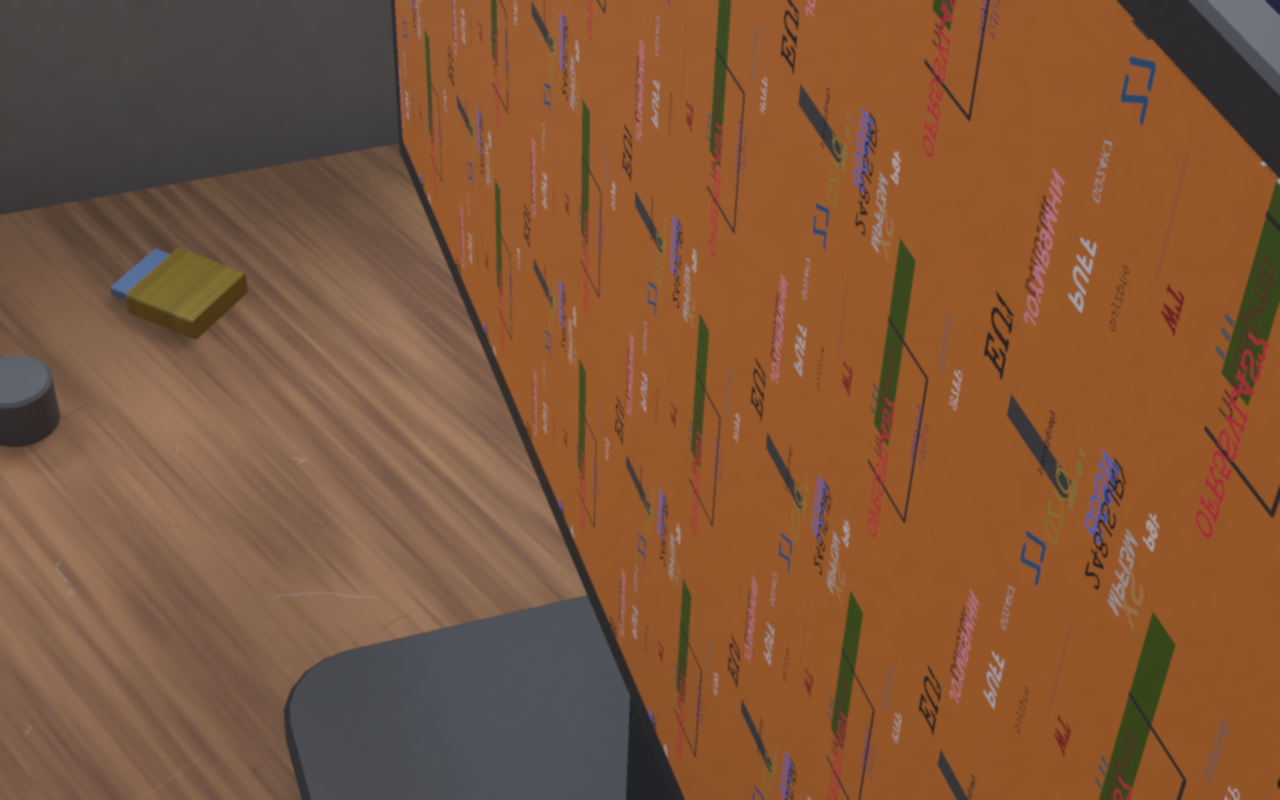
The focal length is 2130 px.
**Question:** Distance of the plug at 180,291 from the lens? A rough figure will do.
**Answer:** Somewhere near 80 cm.

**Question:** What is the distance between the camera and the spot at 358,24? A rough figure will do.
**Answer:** 84 cm from the camera.

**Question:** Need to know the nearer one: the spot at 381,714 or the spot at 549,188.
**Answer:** The spot at 549,188 is nearer the lens.

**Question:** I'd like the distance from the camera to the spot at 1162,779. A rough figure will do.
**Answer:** About 27 cm from the camera.

